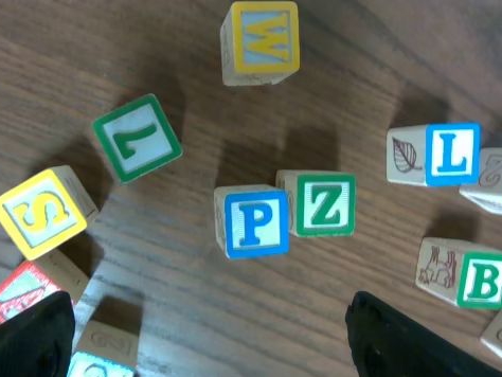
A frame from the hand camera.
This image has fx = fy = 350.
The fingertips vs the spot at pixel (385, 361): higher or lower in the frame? Higher.
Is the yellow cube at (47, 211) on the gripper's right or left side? Left.
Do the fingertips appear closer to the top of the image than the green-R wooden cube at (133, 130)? No.
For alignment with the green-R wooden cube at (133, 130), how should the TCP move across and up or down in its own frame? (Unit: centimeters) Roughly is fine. Left by 3 centimeters / up by 3 centimeters.
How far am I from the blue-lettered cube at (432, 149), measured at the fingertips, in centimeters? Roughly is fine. 14 centimeters.
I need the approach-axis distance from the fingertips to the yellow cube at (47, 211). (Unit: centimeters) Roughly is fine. 6 centimeters.
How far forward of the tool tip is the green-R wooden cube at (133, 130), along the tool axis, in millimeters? 72 millimeters.
